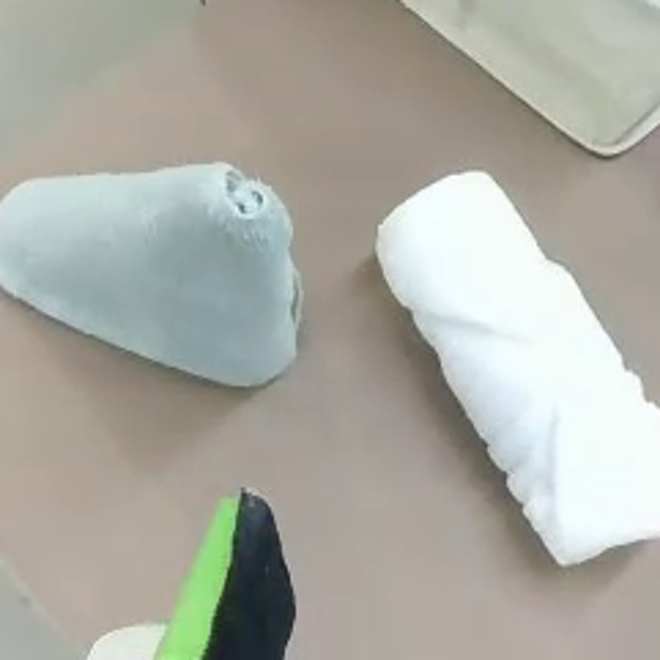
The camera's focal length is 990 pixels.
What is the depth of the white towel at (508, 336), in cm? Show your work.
Actual size ≈ 20.9 cm
Opposite edges: (414, 196), (643, 537)
Size in pixels = √((643 - 414)² + (537 - 196)²) = 411 px
Distance from the camera = focal length · actual size / size in pixels = 990 · 20.9 / 411 = 50.3 cm
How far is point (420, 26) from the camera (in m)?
0.662
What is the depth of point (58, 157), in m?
0.576
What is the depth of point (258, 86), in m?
0.620
